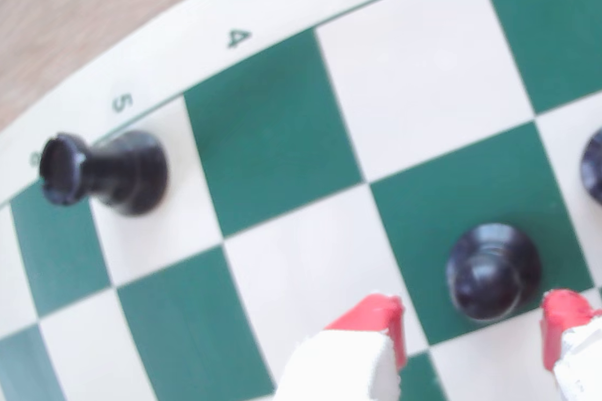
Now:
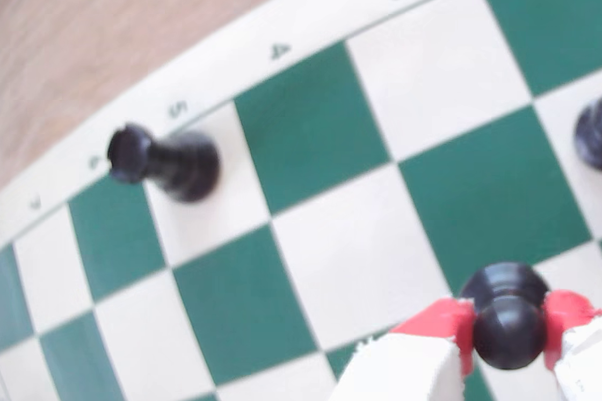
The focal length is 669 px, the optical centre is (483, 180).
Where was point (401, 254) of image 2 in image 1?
[372, 290]
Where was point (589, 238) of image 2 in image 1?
[590, 285]
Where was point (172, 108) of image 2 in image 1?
[116, 101]
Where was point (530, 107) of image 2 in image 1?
[531, 125]
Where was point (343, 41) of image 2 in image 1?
[312, 29]
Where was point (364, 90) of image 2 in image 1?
[334, 93]
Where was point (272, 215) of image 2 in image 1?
[225, 237]
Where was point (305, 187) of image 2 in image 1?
[262, 205]
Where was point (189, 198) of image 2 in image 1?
[134, 210]
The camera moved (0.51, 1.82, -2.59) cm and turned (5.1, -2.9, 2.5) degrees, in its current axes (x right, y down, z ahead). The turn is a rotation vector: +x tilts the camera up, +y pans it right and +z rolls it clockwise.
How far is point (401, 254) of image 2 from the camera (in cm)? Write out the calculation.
Match in image 1: (372, 290)
Lens distortion: small
Corrected for the turn = (372, 290) rotated by (-5.1, 2.9, -2.5) degrees = (411, 355)
Parallax in y = 355 − 254 = 101 px
Pixels from centre = 355 − 180 = 175 px
Depth = (focal length × move down − pixels from centre × move ahead) ÷ parallax = (669 × 1.82 − 175 × (-2.59)) ÷ 101 = (1217.58 − (-453.25)) ÷ 101 = 1670.83 ÷ 101 = 16.5 cm
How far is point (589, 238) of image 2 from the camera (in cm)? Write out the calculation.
Match in image 1: (590, 285)
Lens distortion: small
Corrected for the turn = (590, 285) rotated by (-5.1, 2.9, -2.5) degrees = (633, 343)
Parallax in y = 343 − 238 = 105 px
Pixels from centre = 343 − 180 = 163 px
Depth = (focal length × move down − pixels from centre × move ahead) ÷ parallax = (669 × 1.82 − 163 × (-2.59)) ÷ 105 = (1217.58 − (-422.17)) ÷ 105 = 1639.75 ÷ 105 = 15.6 cm
